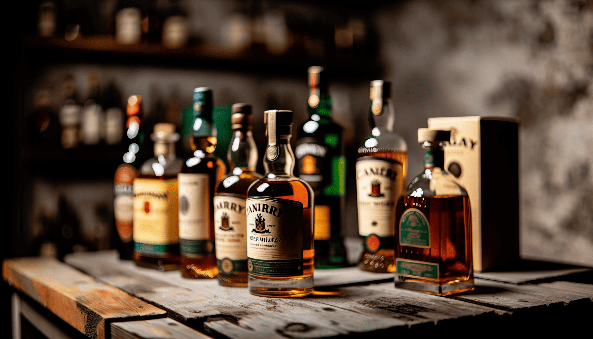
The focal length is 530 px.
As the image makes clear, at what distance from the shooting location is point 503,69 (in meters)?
2.52

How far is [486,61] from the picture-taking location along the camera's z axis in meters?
2.61

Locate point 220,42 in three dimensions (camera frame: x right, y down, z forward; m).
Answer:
(-0.44, -0.73, 3.05)

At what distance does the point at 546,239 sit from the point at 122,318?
6.88ft

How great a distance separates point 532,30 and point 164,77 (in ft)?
6.03

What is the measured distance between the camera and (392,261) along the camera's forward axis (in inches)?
43.8

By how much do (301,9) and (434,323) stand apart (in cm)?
287

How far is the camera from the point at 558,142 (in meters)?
2.26

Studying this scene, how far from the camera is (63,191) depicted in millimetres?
2629

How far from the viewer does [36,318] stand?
117 centimetres

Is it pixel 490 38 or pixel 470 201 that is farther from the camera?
pixel 490 38

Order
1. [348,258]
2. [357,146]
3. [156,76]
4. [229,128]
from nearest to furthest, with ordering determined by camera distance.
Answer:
[348,258] < [229,128] < [156,76] < [357,146]

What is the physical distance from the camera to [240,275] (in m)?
0.97

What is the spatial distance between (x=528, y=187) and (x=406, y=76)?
1062mm

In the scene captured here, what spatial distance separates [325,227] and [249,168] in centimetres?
25

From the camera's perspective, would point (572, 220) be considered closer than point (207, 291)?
No

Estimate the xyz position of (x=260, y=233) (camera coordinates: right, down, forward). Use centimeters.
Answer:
(-6, 11, 88)

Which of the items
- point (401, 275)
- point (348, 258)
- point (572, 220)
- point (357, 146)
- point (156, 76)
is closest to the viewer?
point (401, 275)

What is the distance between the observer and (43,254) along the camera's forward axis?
2441 mm

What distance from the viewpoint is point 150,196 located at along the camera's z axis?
1163 millimetres

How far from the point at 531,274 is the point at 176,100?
86.2 inches

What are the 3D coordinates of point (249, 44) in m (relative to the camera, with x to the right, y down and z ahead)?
(-0.26, -0.68, 2.88)

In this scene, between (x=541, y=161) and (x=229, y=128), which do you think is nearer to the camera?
(x=229, y=128)
